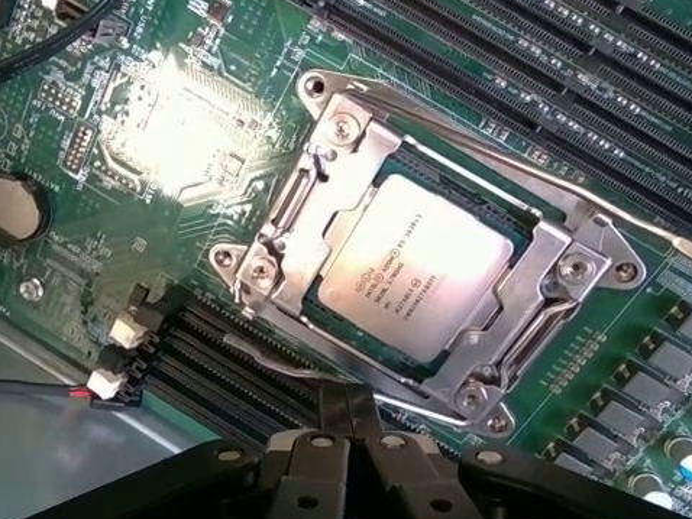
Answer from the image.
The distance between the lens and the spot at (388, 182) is 14.6 cm.
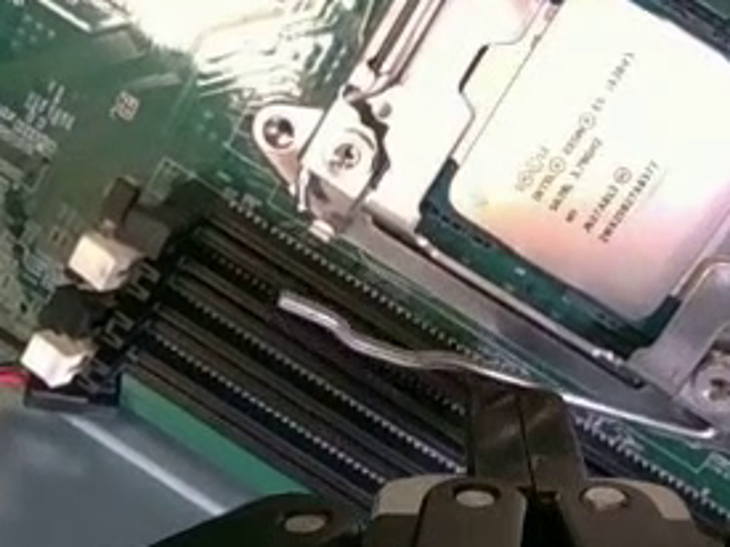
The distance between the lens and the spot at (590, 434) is 17.8 cm.
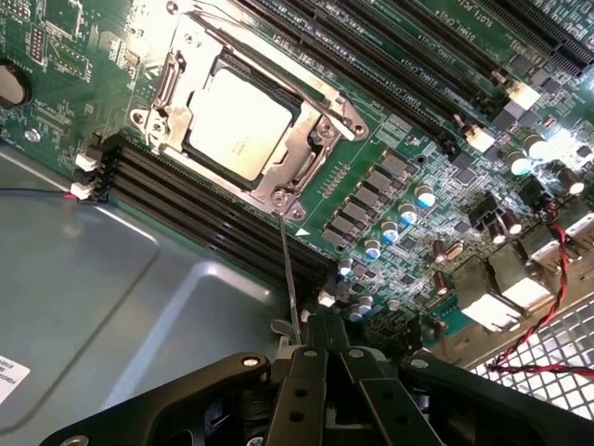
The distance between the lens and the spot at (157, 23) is 15.4 cm.
